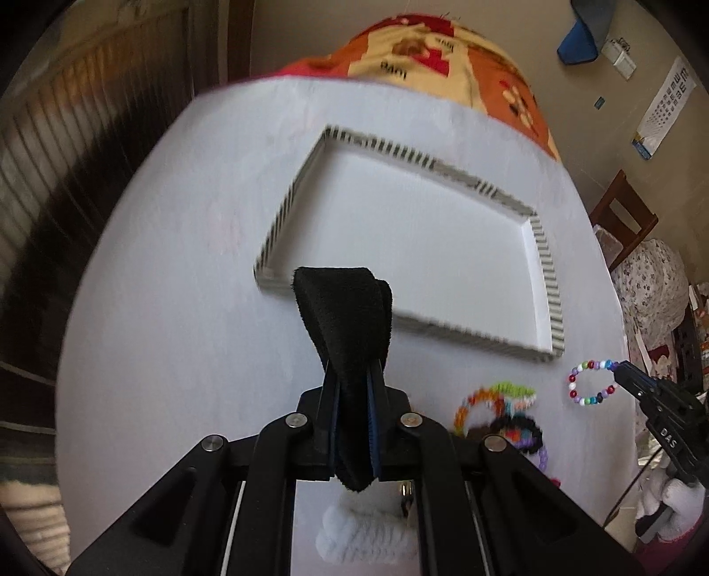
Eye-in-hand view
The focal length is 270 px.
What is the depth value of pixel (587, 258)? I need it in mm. Approximately 400 mm.
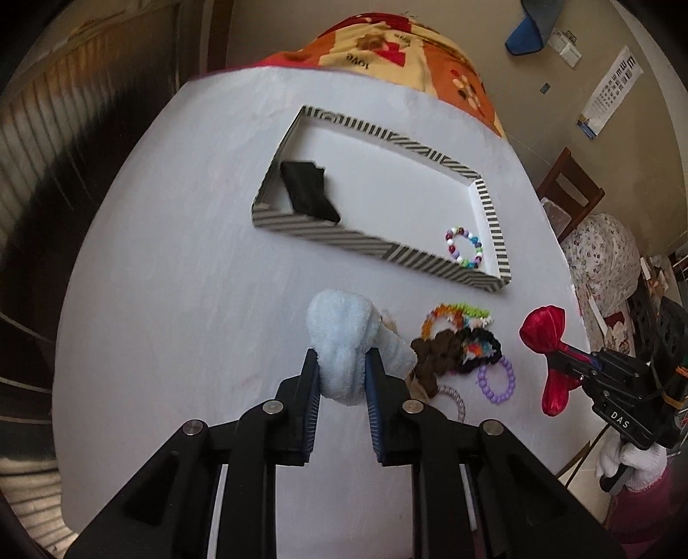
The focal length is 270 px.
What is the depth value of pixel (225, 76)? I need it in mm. Approximately 326 mm.
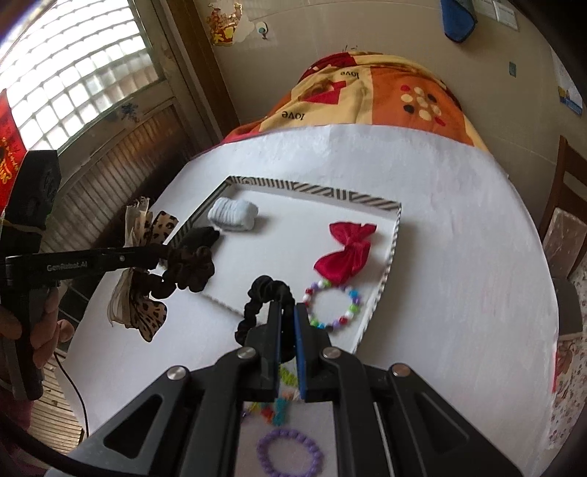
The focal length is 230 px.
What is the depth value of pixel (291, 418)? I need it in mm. Approximately 187 mm.
